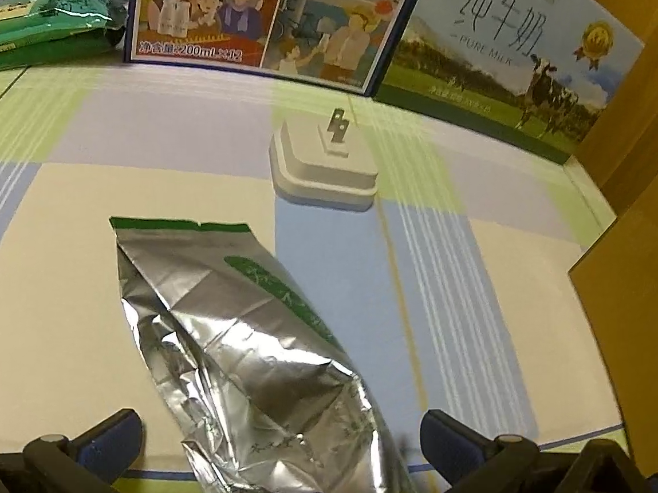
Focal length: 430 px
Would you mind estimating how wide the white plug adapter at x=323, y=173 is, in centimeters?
6.5cm.

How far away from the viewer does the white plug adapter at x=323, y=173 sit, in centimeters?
23.7cm.

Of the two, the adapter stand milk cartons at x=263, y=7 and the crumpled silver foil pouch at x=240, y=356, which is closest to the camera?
The crumpled silver foil pouch.

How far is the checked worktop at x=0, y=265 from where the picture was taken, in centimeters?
17.6cm.

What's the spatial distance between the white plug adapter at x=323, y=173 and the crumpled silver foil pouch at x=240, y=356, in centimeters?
14.2cm.

